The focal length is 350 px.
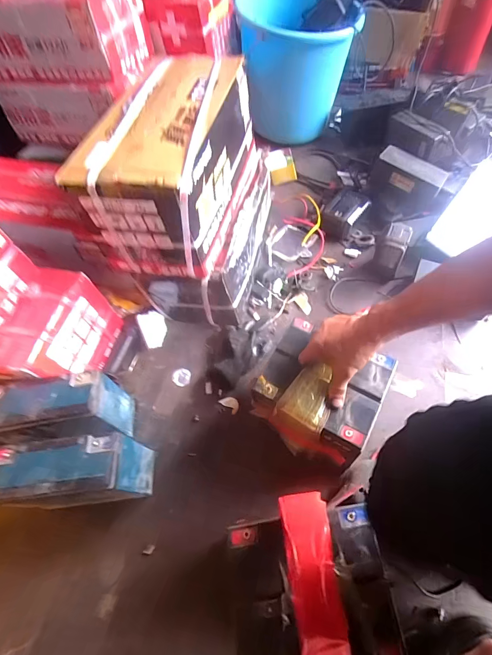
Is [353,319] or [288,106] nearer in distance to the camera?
[353,319]

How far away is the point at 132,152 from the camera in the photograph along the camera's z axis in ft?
1.666

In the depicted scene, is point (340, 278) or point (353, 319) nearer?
point (353, 319)

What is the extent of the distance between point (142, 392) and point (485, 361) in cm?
70.4

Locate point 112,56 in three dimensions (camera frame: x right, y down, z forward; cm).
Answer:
(-26.0, -53.0, 67.7)

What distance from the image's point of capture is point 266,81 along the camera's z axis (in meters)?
0.990

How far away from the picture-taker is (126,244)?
0.588 metres

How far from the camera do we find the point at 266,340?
0.763 meters

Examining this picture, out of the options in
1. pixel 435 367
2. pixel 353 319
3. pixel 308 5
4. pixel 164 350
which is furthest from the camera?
pixel 308 5

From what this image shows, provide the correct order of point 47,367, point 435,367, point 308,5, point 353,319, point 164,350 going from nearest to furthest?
1. point 353,319
2. point 47,367
3. point 435,367
4. point 164,350
5. point 308,5

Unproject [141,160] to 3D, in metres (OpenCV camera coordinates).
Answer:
(-0.146, -0.236, 0.492)

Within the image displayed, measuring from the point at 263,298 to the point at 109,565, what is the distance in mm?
564

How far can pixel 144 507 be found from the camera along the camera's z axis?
24.20 inches

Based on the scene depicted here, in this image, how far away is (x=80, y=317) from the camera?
2.144ft

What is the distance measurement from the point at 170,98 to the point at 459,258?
0.540 meters

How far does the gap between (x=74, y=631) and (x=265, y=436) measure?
40.0 cm

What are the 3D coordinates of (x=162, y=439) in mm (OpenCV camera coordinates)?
(-156, 211, 678)

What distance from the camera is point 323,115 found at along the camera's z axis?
1.084m

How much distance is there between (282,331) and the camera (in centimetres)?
77.6

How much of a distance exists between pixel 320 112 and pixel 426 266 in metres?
0.665

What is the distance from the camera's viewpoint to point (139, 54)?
29.71 inches

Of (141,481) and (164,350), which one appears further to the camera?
(164,350)

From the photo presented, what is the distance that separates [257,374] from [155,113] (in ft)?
1.648
